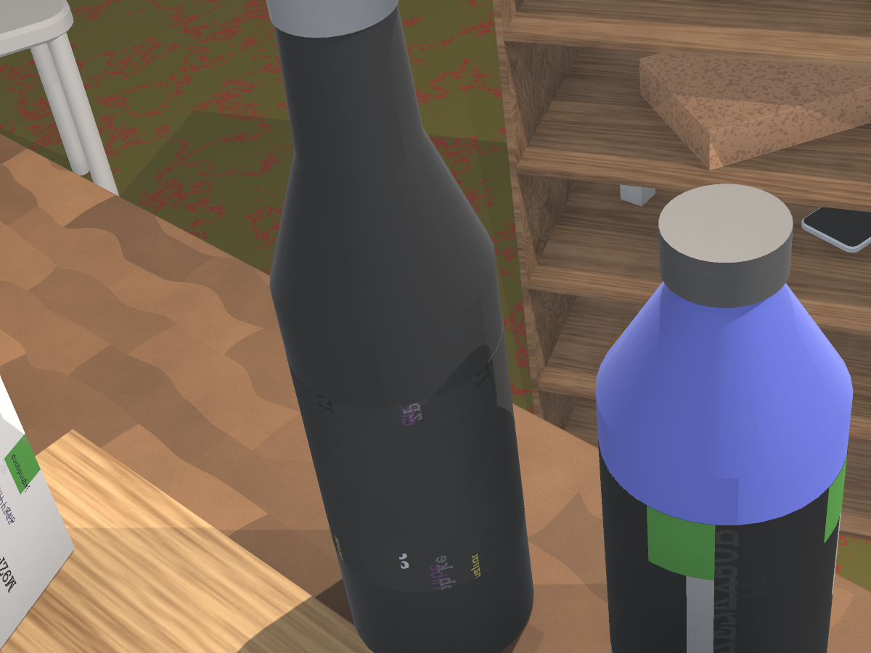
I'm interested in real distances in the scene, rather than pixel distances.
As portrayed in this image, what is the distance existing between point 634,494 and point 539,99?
1.137 m

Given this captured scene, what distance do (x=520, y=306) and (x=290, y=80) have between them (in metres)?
1.645

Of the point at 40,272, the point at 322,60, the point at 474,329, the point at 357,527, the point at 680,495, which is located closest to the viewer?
the point at 322,60

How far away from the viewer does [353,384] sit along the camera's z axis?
14.05 inches

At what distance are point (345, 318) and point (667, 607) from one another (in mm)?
114

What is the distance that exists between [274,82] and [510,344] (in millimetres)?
867

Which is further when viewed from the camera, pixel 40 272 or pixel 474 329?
pixel 40 272

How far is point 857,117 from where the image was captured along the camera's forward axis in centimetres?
138.2

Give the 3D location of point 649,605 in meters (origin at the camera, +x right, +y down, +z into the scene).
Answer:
(0.057, 0.074, 0.371)

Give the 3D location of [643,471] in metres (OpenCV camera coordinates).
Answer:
(0.050, 0.035, 0.339)

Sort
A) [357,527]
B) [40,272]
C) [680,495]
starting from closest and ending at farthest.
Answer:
[680,495], [357,527], [40,272]

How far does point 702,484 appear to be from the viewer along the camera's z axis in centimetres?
33.0

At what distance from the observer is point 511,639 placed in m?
0.439

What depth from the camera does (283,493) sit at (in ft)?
1.649

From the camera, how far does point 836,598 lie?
44.0 cm

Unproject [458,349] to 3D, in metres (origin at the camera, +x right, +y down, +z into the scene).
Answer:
(0.006, 0.006, 0.356)

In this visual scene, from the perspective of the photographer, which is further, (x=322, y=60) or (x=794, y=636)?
(x=794, y=636)

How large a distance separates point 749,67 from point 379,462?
1.132 metres

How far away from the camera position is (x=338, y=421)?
1.210 ft

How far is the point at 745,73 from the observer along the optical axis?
4.614 feet

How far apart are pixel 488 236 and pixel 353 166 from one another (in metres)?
0.052

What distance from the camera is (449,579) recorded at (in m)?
0.406

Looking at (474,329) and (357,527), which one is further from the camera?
(357,527)
